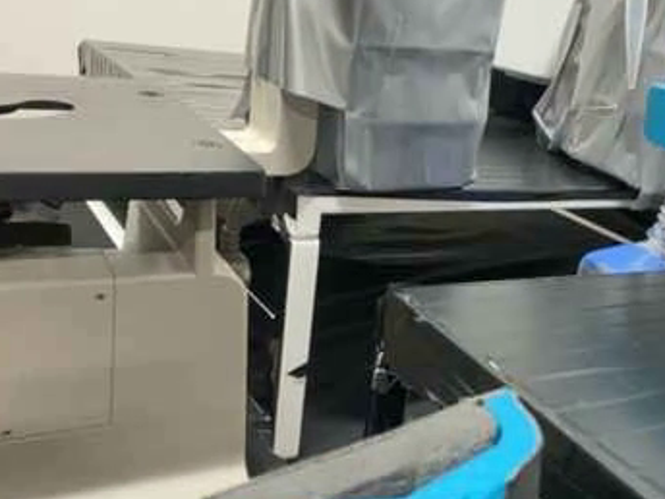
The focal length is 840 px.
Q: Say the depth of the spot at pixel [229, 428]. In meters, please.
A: 0.424 meters or so.
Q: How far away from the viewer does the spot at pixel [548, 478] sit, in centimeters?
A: Estimated at 23.3 centimeters.
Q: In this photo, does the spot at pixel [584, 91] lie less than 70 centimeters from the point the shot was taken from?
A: yes
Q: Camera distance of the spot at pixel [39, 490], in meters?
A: Estimated at 0.390 meters.
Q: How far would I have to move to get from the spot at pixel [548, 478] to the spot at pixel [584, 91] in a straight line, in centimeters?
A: The distance is about 37.2 centimeters.
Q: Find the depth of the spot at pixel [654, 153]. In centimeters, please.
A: Roughly 49.3 centimeters.
